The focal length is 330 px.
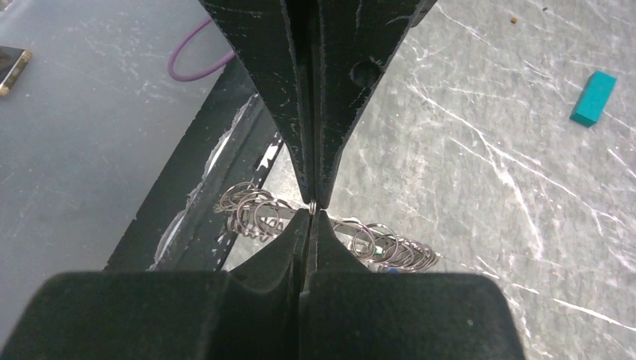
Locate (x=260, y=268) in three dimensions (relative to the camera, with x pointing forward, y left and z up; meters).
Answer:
(0.082, 0.016, -0.023)

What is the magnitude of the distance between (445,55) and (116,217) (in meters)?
0.461

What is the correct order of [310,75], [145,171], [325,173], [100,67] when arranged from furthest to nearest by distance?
1. [100,67]
2. [145,171]
3. [325,173]
4. [310,75]

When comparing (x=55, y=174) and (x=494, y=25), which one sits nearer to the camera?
(x=55, y=174)

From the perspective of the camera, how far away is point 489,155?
0.386 m

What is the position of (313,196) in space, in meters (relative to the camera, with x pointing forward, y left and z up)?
(0.139, 0.005, -0.008)

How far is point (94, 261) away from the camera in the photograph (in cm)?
35.4

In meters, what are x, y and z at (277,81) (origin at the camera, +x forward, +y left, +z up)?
(0.091, 0.013, 0.027)

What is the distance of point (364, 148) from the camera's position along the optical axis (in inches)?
15.55

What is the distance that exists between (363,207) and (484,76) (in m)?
0.243

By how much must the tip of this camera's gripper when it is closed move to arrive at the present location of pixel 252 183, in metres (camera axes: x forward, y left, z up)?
(0.231, 0.078, 0.013)

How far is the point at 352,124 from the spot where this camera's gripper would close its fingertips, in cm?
6.1

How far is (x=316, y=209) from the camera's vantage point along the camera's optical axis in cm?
14.2

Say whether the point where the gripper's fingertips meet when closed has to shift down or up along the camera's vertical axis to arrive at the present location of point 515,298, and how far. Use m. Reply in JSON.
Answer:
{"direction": "down", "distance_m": 0.104}

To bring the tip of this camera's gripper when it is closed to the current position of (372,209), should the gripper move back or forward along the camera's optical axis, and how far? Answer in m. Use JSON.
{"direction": "forward", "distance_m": 0.218}

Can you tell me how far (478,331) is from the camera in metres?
0.030

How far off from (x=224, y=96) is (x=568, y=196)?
1.412 feet

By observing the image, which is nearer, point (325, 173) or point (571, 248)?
point (325, 173)

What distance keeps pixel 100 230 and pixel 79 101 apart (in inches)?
7.47

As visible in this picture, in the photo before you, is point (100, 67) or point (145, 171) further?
point (100, 67)

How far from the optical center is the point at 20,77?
1.479 feet

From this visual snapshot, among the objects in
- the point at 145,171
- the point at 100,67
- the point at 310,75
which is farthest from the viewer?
the point at 100,67

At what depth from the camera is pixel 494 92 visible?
417 mm

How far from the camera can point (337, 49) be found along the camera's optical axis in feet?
0.253

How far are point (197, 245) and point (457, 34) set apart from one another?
43.8cm

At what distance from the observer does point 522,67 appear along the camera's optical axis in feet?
1.408

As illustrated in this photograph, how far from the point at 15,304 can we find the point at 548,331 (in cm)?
54.8
